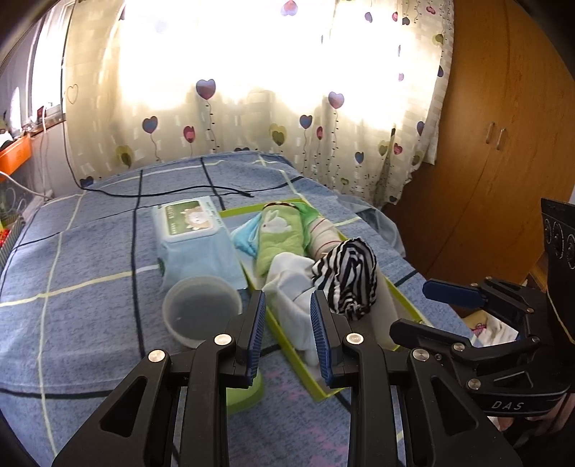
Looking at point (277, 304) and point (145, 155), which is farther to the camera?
point (145, 155)

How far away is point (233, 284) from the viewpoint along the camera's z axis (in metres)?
0.227

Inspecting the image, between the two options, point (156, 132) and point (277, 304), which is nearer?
point (277, 304)

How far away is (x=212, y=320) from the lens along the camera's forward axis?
0.540 feet

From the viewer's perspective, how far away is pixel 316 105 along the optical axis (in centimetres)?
60.4

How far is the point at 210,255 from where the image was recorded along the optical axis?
224mm

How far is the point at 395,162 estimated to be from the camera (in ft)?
2.707

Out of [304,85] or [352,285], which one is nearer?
[352,285]

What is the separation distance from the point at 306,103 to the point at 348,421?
28.70 inches

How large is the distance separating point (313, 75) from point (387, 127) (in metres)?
0.387

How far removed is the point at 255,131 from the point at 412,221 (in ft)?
2.672

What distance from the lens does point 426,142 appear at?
28.90 inches

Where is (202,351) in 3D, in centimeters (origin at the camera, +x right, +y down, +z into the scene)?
(-3.1, 4.1, 7.0)

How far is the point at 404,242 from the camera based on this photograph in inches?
39.70

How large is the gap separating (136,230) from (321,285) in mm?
303

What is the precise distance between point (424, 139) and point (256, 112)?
2.266 feet

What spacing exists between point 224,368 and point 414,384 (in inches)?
2.64

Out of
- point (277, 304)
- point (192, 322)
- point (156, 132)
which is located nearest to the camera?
point (192, 322)

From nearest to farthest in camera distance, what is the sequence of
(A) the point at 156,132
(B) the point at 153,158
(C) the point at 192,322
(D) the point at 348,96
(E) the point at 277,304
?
(C) the point at 192,322 < (E) the point at 277,304 < (A) the point at 156,132 < (B) the point at 153,158 < (D) the point at 348,96

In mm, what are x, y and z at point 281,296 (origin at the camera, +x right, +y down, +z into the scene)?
(-4, 45, 178)

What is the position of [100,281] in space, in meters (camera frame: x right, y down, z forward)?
(-0.250, 0.054, 0.217)

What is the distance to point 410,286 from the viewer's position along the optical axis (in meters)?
0.296

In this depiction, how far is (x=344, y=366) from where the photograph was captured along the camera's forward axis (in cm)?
6.9
